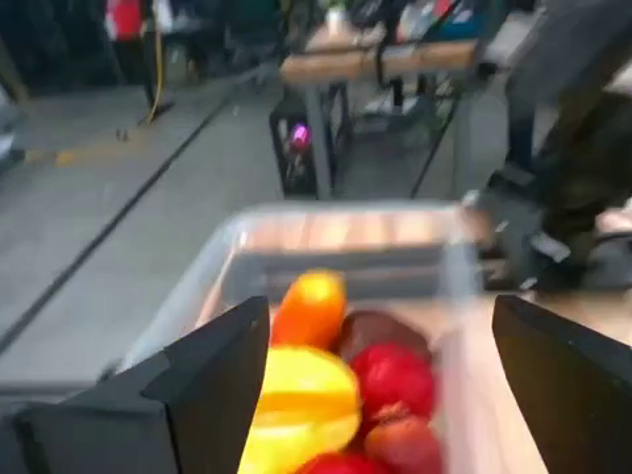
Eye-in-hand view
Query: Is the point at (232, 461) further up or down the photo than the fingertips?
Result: In the photo, the point at (232, 461) appears further down.
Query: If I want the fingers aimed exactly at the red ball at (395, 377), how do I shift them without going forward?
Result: 17 millimetres to the right and 108 millimetres down to line up with the red ball at (395, 377).
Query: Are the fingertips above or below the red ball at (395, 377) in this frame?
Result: The fingertips appear above the red ball at (395, 377) in the frame.
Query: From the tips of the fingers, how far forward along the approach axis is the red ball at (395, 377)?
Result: Roughly 115 millimetres.
